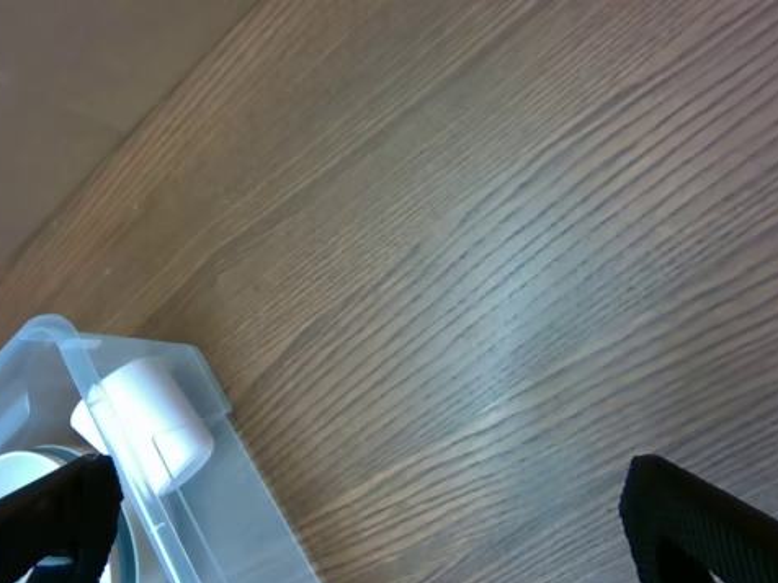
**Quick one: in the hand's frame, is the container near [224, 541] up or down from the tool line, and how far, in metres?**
Down by 0.229 meters.

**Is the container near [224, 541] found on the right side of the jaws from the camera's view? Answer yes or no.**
No.

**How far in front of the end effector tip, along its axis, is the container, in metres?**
0.181 meters.

